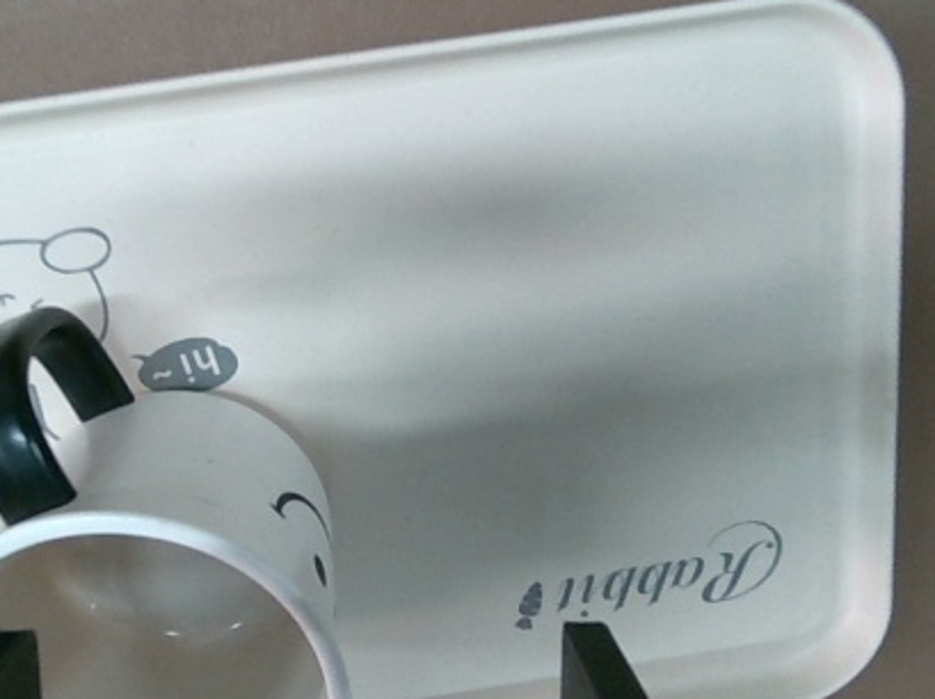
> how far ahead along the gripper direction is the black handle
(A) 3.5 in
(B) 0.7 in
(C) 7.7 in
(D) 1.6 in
B
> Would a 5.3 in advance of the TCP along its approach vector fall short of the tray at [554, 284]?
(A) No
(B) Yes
A
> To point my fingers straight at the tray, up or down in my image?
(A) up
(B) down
A
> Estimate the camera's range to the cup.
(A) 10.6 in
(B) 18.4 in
A
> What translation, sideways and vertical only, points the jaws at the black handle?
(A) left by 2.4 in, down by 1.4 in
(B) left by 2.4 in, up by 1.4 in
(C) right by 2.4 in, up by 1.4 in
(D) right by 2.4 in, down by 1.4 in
B
